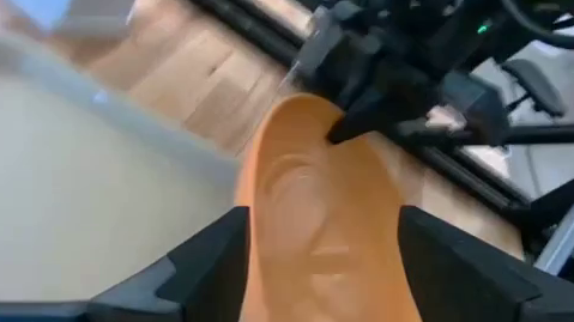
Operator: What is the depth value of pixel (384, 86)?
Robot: Pixel (384, 86) appears at a camera distance of 28.2 centimeters.
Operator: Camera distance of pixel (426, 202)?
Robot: Pixel (426, 202) sits 50.6 centimeters from the camera.
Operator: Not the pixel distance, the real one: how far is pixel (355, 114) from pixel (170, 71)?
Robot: Between pixel (355, 114) and pixel (170, 71), the distance is 23.0 centimeters.
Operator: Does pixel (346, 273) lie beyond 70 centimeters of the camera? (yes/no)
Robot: no
